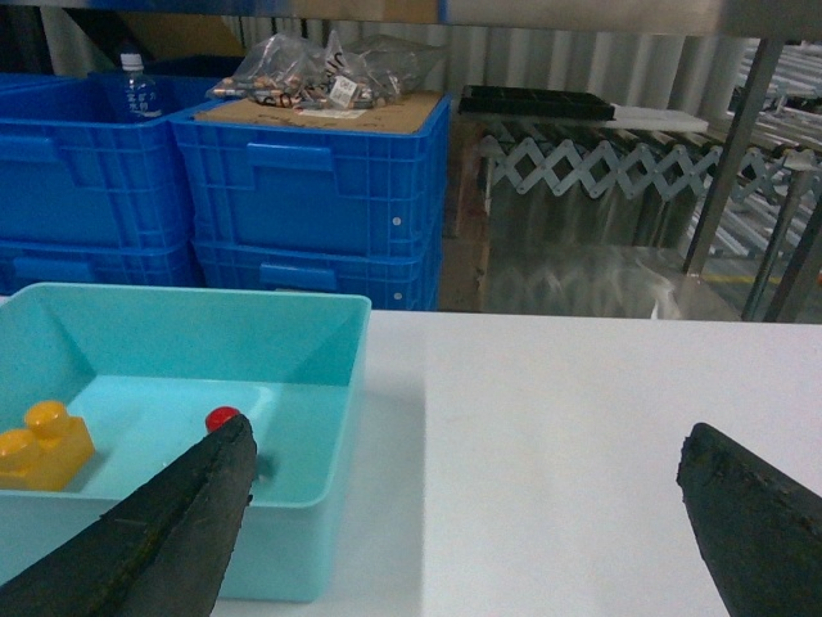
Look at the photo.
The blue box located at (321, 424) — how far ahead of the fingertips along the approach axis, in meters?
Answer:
0.273 m.
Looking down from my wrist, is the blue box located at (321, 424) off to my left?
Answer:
Yep.
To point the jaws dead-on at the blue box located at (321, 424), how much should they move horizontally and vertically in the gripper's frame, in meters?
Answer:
0.097 m to the left; 0.239 m down.
